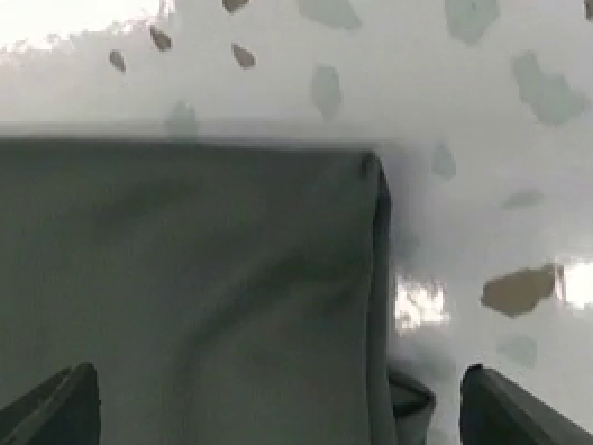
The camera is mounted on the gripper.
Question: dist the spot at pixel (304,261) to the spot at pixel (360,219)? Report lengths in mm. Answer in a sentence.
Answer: The distance separating the spot at pixel (304,261) and the spot at pixel (360,219) is roughly 17 mm.

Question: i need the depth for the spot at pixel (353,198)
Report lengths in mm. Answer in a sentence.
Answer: In camera coordinates, the spot at pixel (353,198) has a depth of 202 mm.

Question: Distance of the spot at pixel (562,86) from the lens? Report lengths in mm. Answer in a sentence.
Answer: In camera coordinates, the spot at pixel (562,86) has a depth of 194 mm.

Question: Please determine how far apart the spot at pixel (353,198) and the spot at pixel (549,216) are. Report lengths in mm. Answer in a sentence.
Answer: As the crow flies, the spot at pixel (353,198) to the spot at pixel (549,216) is 44 mm.

